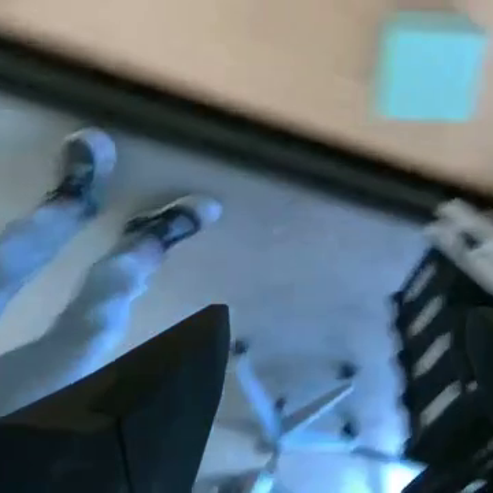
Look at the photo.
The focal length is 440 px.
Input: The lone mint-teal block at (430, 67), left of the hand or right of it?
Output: right
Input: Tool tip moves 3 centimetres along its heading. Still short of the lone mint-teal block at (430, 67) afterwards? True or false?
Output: true
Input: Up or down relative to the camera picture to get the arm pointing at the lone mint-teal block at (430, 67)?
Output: up
